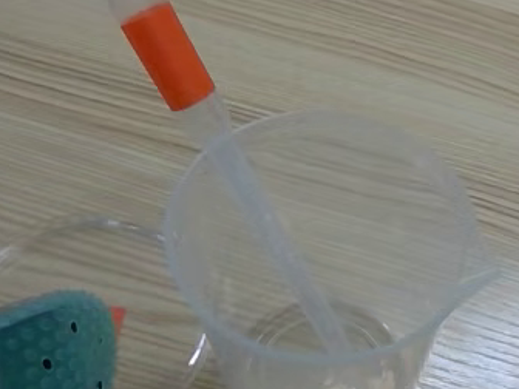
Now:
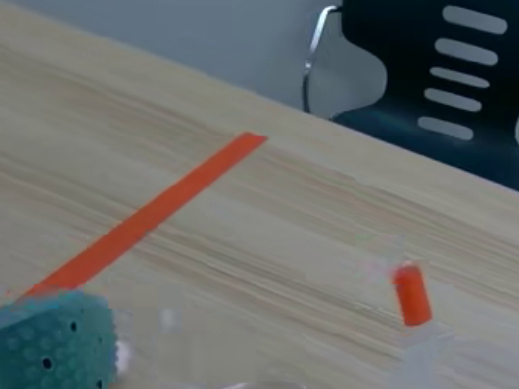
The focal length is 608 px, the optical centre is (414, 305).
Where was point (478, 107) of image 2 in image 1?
out of view
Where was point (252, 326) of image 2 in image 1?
[55, 147]
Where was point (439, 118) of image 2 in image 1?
out of view
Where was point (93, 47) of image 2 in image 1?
out of view
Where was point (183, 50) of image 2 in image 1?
out of view
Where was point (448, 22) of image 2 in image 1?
out of view
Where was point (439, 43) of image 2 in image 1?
out of view
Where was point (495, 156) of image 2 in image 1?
out of view
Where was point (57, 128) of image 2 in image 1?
out of view
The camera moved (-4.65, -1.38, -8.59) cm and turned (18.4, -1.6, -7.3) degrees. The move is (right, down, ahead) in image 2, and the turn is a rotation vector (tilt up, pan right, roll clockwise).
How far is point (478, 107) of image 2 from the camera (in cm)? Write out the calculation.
In image 1: out of view, so can't triangulate
Estimated depth: about 116.8 cm
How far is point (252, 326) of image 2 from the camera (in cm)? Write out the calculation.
In image 1: (55, 147)
Lens distortion: too large to triangulate
Estimated depth: about 35.9 cm
